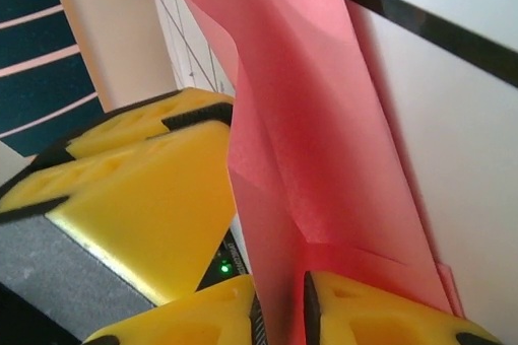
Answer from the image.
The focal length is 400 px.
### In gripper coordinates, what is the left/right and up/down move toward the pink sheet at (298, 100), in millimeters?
Right: 3mm, then up: 41mm.

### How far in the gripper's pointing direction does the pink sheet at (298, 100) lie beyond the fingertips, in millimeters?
~17mm.

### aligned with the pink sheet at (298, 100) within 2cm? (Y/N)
N.

